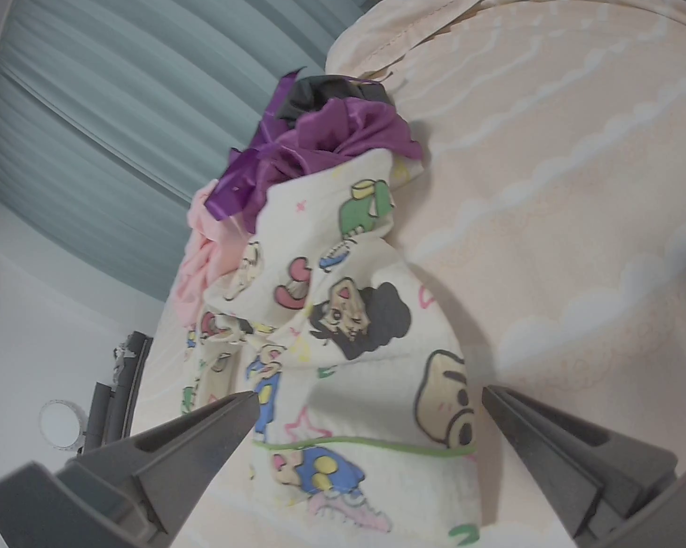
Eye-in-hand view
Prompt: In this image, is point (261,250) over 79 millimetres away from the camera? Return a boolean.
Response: True

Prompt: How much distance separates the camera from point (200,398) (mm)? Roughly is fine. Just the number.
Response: 228

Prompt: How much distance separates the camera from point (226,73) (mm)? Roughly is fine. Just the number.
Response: 986

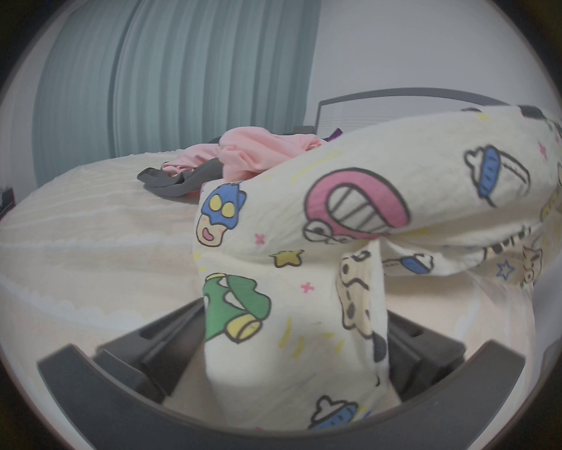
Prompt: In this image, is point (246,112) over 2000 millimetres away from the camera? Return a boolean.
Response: False

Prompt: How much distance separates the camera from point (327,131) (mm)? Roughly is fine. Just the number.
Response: 951

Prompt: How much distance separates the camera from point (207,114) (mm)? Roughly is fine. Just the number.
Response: 1005

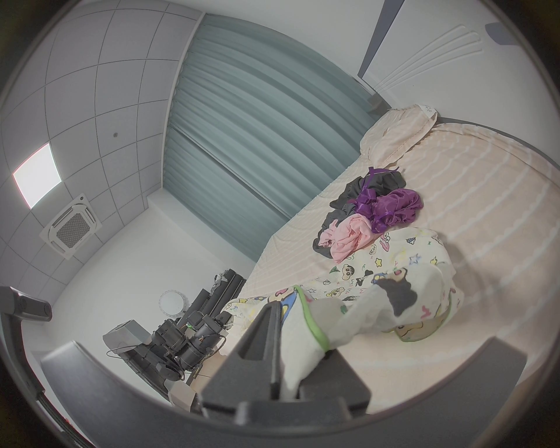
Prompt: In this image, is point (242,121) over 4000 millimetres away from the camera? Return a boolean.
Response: False

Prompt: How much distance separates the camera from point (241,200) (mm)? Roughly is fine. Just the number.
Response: 2293

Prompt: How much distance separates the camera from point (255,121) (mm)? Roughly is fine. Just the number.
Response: 1517

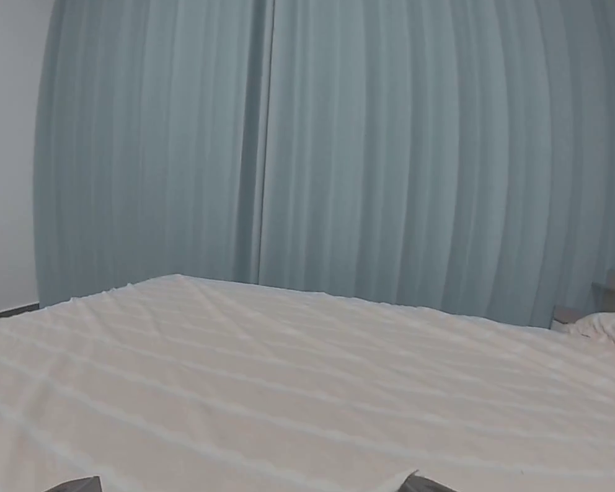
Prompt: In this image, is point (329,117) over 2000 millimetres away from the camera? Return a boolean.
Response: False

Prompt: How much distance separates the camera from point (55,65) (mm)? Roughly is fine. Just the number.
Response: 1651

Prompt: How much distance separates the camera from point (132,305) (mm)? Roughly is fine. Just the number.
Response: 700

